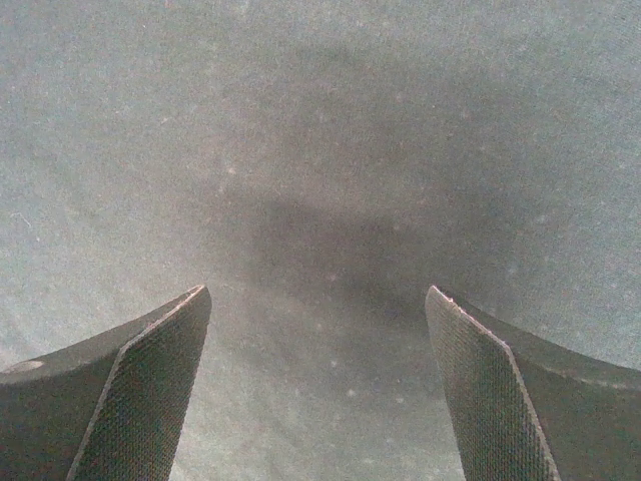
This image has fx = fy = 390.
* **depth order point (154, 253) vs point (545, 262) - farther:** Point (154, 253).
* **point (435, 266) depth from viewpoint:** 16.2 cm.
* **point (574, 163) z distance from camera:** 13.7 cm.
